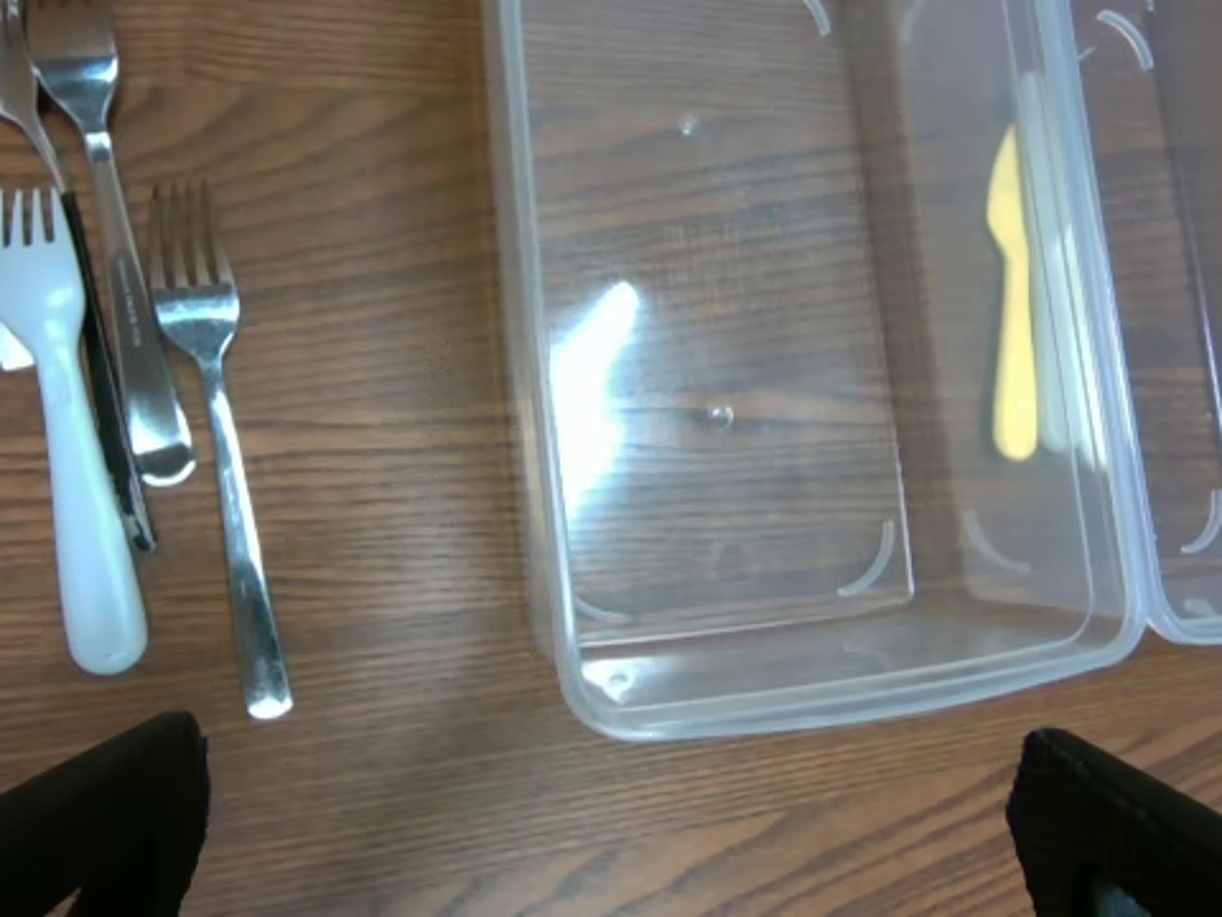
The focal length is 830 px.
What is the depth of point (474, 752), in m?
0.286
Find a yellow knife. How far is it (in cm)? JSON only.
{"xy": [1009, 447], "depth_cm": 33.2}
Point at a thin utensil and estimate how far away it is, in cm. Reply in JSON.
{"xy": [36, 284], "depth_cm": 25.8}
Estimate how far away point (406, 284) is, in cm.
30.0
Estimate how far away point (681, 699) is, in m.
0.223
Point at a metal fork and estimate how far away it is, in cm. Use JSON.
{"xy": [189, 268], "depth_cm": 27.8}
